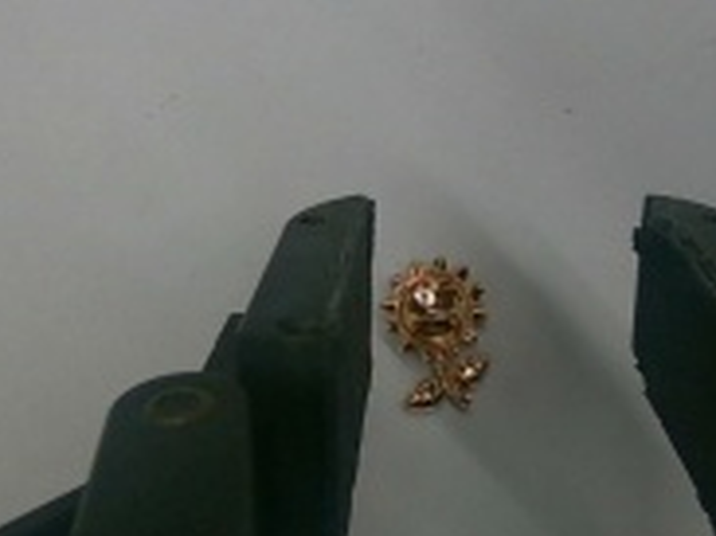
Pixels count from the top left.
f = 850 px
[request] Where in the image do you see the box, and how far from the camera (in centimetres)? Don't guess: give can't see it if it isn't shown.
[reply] can't see it
[request] How far off is the spot at pixel x=162, y=314 from whoever took this picture?
[reply] 13.0 cm
